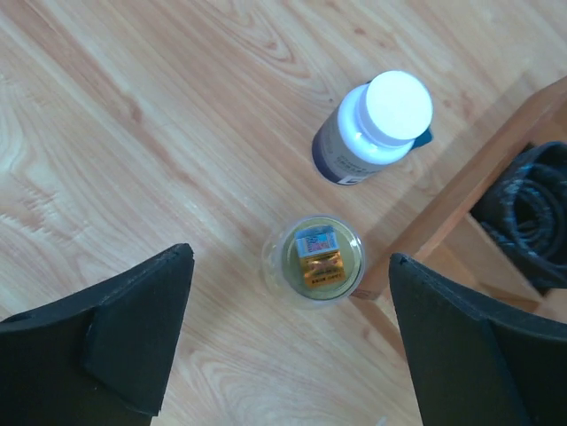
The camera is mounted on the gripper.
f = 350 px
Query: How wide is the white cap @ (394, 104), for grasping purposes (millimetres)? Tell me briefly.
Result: Measured across, the white cap @ (394, 104) comes to 40 mm.
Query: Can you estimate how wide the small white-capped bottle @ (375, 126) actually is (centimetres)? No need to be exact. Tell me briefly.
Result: The span of the small white-capped bottle @ (375, 126) from edge to edge is 5 cm.
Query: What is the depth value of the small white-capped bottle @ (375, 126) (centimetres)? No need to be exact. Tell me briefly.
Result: Along the camera's viewing axis, the small white-capped bottle @ (375, 126) is 18 cm out.
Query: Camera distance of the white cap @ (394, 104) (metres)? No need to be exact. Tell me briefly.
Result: Along the camera's viewing axis, the white cap @ (394, 104) is 0.18 m out.
